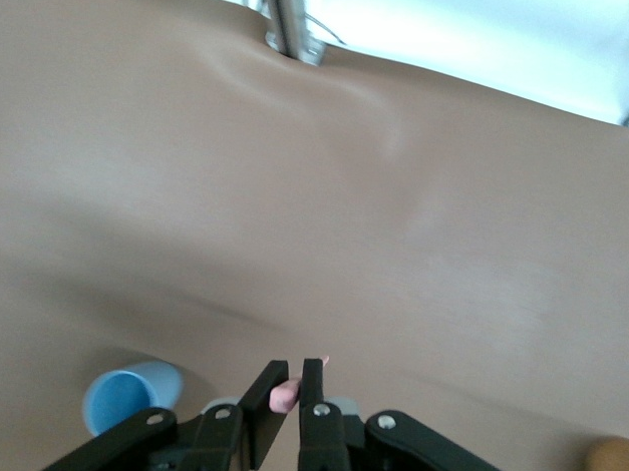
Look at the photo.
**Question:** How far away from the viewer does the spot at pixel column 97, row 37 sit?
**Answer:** Roughly 572 mm.

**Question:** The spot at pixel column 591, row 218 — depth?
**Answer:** 509 mm.

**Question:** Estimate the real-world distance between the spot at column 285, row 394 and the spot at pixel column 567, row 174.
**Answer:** About 535 mm.

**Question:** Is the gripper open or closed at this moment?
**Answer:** The gripper is nearly closed, with only a narrow gap between its fingers.

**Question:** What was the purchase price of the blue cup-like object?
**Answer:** The photo cannot show its price.

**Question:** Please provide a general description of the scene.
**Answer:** A black robotic gripper extends over a smooth, beige-brown surface, with a small pink object at its fingers. A light blue, cup-like object lies to the left, and part of a rounded tan object appears in the lower right corner. A metallic post stands at the far edge of the surface, beyond which there is a bright, pale area.

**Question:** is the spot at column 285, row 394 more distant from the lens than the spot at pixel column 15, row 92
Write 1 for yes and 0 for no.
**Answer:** 0

